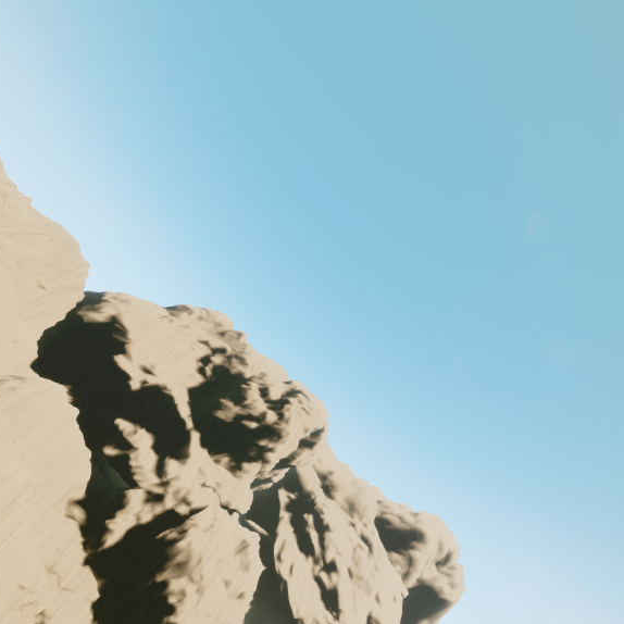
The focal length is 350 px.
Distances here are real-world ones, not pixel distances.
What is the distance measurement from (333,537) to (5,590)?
4459 centimetres

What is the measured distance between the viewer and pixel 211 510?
129ft

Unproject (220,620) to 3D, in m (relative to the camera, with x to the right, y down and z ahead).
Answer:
(-10.76, 36.02, 40.37)

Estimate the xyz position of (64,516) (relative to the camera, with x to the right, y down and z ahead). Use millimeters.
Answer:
(-23995, 19936, 33689)

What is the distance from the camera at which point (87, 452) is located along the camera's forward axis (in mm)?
36592

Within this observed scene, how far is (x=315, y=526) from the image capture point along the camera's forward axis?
59.0m

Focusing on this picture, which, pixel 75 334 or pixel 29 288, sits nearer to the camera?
pixel 29 288

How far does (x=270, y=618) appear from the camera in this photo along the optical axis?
45.9m

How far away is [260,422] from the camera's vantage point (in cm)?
4863

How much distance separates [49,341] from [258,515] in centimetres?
4453

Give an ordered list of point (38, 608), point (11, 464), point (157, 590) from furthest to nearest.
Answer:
point (157, 590) → point (38, 608) → point (11, 464)

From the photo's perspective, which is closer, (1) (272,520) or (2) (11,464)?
(2) (11,464)

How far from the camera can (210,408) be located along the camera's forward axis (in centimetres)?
4784

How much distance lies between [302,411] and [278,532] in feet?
66.4

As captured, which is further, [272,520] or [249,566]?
[272,520]

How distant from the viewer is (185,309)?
62.5 metres

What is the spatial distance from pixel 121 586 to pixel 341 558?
34.4m

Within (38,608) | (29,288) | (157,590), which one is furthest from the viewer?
(29,288)

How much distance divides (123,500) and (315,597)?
3150 centimetres

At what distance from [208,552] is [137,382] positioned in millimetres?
22258

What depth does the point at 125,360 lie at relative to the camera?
151ft

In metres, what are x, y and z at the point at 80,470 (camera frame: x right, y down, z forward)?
(-23.64, 16.25, 35.55)

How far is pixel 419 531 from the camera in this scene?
255 ft
